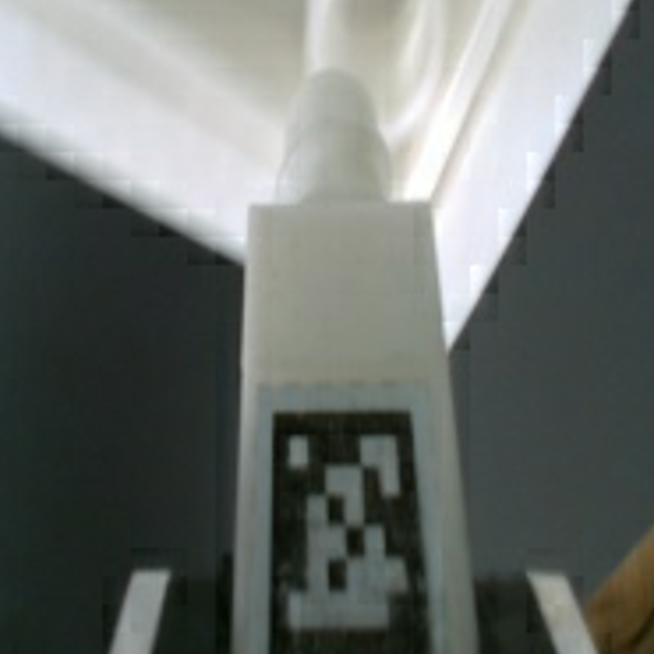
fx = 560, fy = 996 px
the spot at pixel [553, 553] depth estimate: 293 millimetres
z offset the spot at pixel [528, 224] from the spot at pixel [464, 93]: 51 millimetres
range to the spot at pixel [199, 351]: 229 millimetres
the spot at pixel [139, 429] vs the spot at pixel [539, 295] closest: the spot at pixel [539, 295]
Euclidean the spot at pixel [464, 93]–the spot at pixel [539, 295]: 83 millimetres
